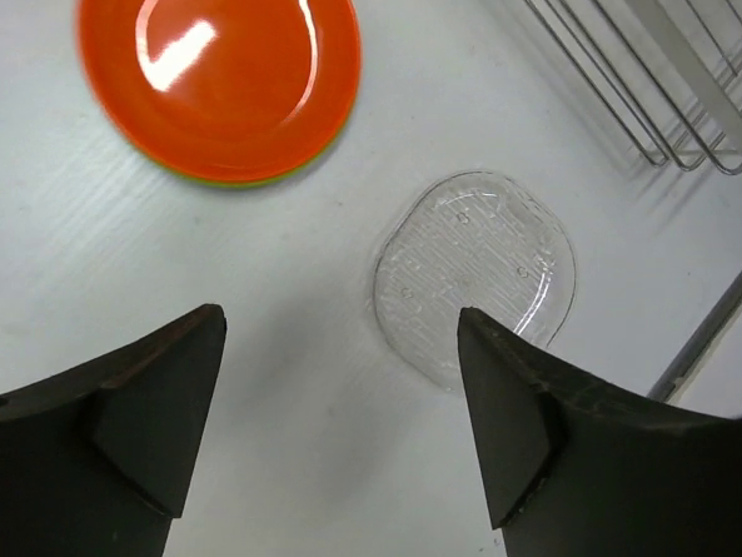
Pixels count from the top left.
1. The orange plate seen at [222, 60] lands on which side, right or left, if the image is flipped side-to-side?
right
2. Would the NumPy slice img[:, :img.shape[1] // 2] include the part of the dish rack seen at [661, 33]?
no
